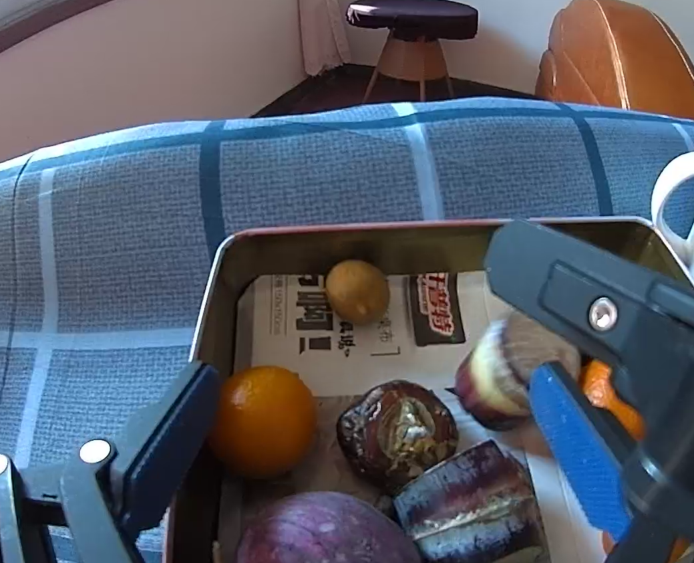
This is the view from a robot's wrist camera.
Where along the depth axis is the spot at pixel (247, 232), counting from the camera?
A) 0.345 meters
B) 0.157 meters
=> B) 0.157 meters
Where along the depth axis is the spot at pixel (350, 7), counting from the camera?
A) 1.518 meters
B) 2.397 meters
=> A) 1.518 meters
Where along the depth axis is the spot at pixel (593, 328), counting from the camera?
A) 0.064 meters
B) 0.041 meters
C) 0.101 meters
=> A) 0.064 meters
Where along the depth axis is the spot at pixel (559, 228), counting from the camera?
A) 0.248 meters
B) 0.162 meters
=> B) 0.162 meters
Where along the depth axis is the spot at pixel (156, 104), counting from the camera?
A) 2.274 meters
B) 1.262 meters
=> B) 1.262 meters
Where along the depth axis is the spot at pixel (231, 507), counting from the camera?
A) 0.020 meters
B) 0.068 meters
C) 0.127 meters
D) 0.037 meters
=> C) 0.127 meters
